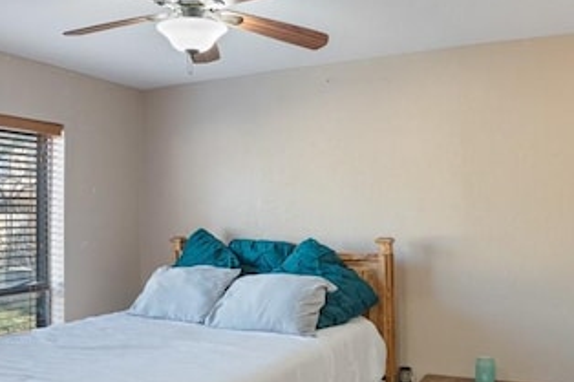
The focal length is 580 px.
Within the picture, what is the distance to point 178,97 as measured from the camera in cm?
453

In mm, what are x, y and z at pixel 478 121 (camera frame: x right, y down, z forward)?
(1124, -397, 3503)

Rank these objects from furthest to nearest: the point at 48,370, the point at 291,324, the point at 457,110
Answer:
the point at 457,110 → the point at 291,324 → the point at 48,370

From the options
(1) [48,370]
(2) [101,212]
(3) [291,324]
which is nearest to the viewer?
(1) [48,370]

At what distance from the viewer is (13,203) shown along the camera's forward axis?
12.2 feet

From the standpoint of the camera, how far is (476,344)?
340 cm

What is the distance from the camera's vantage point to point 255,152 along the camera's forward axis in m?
4.17

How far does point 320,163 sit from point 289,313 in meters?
1.26

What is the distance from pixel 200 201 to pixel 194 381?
243 centimetres

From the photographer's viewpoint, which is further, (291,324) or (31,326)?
(31,326)

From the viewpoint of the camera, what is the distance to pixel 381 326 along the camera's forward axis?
347cm

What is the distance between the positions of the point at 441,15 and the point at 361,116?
3.05 feet

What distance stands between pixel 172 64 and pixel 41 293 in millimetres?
1749

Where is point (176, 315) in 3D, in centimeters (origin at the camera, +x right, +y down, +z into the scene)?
(-65, 74, 338)

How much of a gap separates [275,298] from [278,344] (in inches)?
16.5

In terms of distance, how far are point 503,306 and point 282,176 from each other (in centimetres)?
166

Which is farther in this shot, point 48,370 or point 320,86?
point 320,86

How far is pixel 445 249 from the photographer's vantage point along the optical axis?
3.52 meters

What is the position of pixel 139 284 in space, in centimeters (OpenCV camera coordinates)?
(-116, 74, 456)

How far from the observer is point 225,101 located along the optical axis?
4318 millimetres

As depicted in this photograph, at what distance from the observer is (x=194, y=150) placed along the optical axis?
4.42 metres

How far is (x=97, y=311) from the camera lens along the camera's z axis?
4.15 meters
